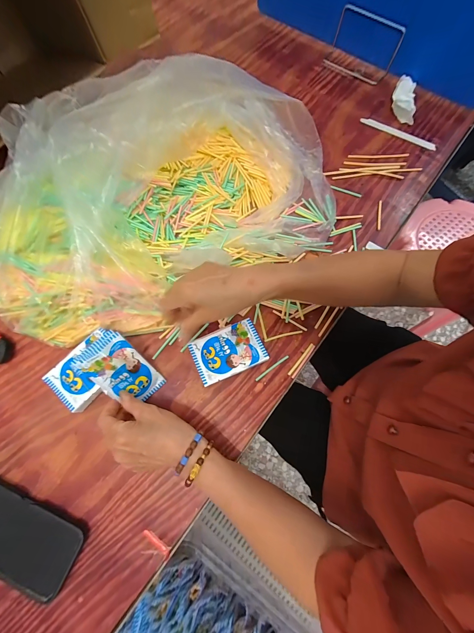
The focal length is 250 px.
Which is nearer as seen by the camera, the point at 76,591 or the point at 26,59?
the point at 76,591

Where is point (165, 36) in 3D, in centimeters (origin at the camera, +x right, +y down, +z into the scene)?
(-19.0, -72.7, 64.6)

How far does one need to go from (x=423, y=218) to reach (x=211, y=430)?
798 mm

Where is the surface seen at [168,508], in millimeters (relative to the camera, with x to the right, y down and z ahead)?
(-94, 257, 325)

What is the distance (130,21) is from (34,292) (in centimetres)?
55.9

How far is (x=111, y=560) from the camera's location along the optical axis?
12.01 inches

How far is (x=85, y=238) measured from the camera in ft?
1.042

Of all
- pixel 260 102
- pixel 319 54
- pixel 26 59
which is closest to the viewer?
pixel 260 102

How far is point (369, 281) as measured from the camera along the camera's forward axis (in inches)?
12.40

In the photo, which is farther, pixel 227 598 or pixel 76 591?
pixel 227 598

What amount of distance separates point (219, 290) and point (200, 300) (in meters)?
0.026

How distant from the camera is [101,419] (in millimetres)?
300

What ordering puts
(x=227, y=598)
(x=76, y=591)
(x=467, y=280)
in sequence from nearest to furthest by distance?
(x=467, y=280), (x=76, y=591), (x=227, y=598)

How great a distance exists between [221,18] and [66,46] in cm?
42.5

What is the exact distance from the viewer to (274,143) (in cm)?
44.6

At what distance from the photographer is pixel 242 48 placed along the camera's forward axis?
0.641 m

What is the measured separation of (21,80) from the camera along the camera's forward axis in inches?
22.44

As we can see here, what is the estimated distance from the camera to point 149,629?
32.1 cm

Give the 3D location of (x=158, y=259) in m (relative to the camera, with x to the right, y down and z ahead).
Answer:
(-0.135, -0.096, 0.416)

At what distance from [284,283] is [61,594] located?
1.514 ft

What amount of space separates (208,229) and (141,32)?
44.5 cm

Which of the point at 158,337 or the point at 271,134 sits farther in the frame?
the point at 271,134

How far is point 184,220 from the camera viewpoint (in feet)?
1.455
